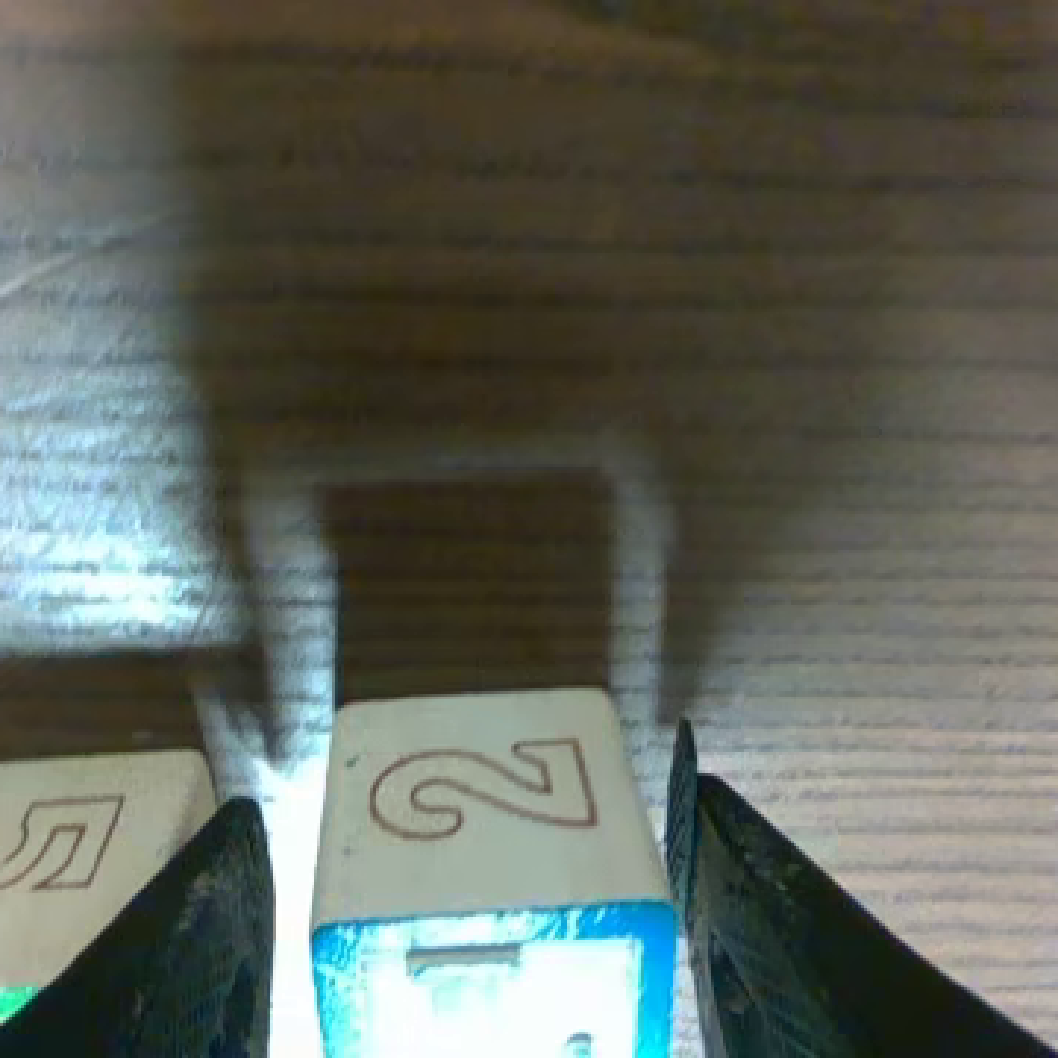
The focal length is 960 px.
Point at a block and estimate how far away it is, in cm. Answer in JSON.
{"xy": [492, 900], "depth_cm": 7.8}
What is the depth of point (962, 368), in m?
0.090
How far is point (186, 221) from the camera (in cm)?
8.2
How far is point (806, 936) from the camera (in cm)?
6.5
